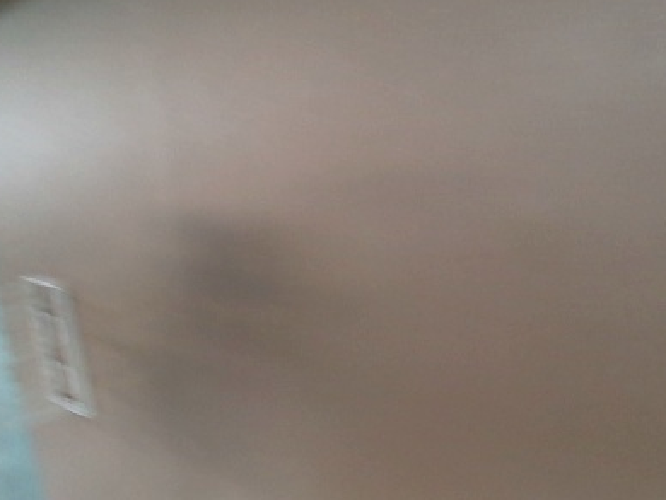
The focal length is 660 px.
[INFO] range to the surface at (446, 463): 54 centimetres
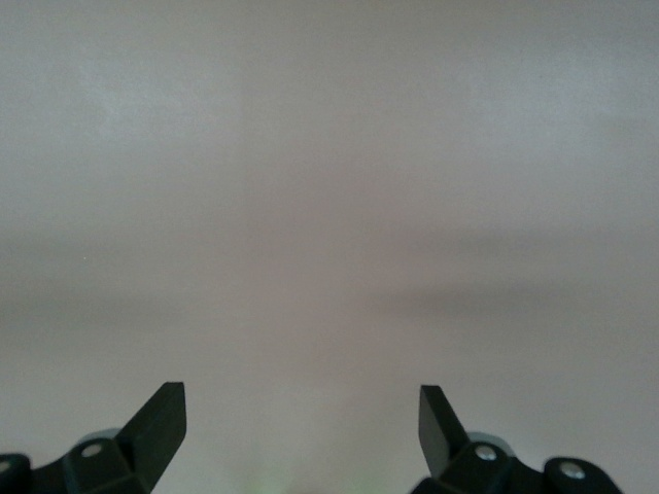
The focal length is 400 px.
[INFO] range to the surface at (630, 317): 59 centimetres
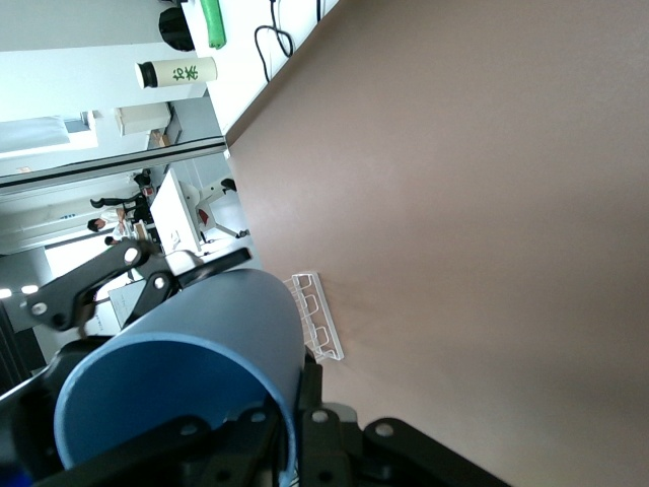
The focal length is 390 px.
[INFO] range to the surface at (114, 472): 9 centimetres
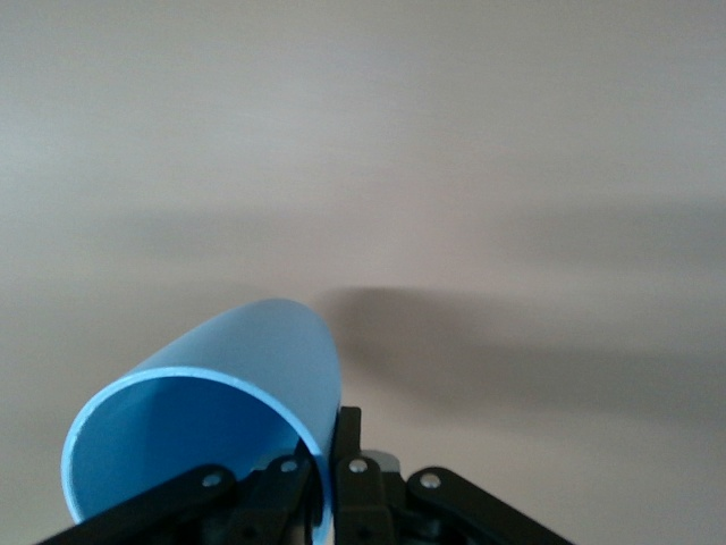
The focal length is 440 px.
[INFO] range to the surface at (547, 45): 20 centimetres
